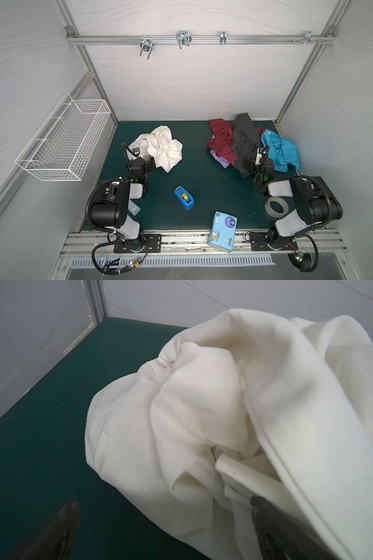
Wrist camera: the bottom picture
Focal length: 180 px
Input: Horizontal and vertical move so the jaws point at the cloth located at (215, 409)? (in centimeters) Return JSON. Use signs: + is right and up.
Output: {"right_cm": 4, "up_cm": 3}
Input: Project the fingertip-to-cloth located at (215, 409) vector onto the approach axis: how long is it? (in centimeters) Return JSON.
Output: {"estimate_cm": 5}
